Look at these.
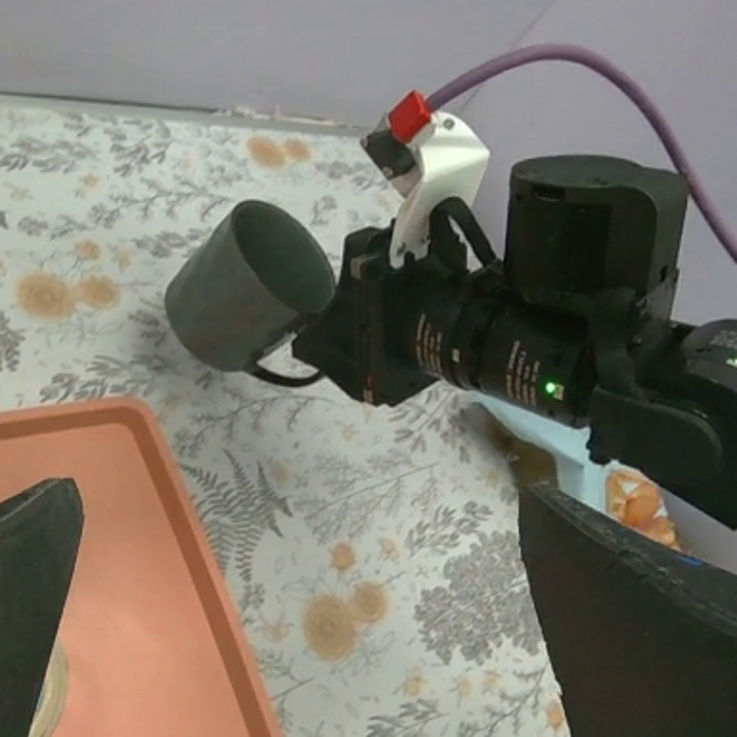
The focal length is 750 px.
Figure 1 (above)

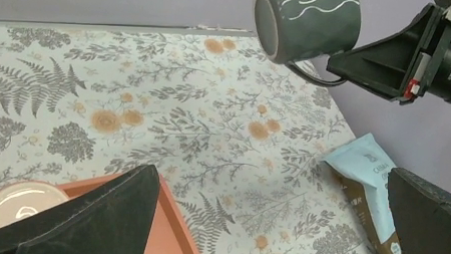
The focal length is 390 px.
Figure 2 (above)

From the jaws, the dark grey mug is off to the right as seen in the photo.
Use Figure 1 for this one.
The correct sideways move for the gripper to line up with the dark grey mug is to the left.
